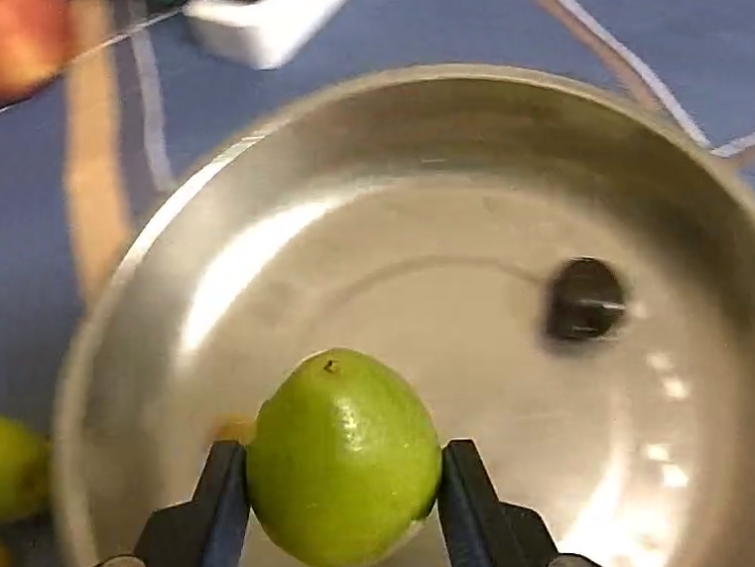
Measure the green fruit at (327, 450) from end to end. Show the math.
Physical size ≈ 3.4 cm
Opposite edges: (272, 397), (409, 529)
Size in pixels = √((409 - 272)² + (529 - 397)²) = 190 px
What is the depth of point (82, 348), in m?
0.188
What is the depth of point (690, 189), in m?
0.169
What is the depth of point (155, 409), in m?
0.197
